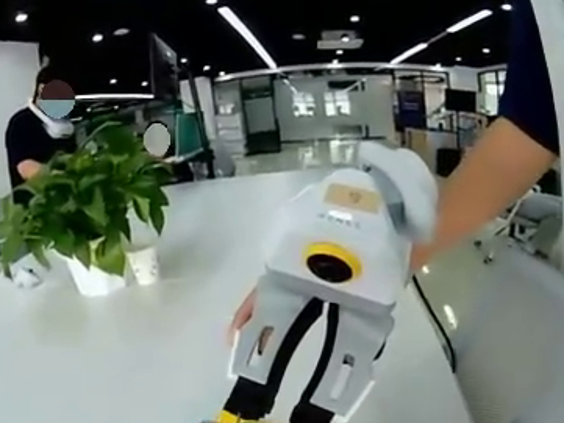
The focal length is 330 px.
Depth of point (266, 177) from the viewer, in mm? It's 1659 millimetres away.
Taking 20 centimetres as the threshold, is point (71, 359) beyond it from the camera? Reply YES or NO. YES
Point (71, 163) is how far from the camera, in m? It's about 0.546 metres away.
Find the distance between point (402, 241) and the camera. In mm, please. Close to 159 millimetres.
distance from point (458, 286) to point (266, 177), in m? approx 1.449 metres
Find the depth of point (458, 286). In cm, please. It's 195.4 centimetres away.
